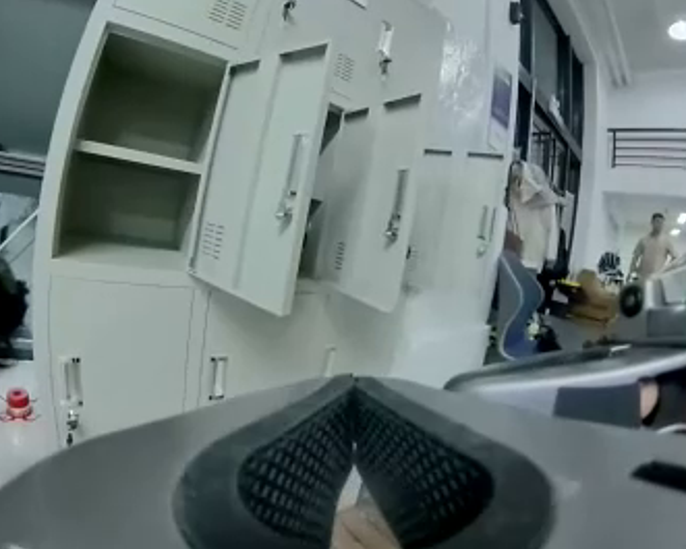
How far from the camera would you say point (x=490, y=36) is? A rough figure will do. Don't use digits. sixty-eight inches
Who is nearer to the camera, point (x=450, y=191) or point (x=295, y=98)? point (x=295, y=98)
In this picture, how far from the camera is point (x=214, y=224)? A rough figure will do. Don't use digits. twenty-one inches
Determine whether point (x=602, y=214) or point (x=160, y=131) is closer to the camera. point (x=160, y=131)
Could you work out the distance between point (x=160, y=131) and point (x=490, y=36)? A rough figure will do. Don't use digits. eighty-nine inches
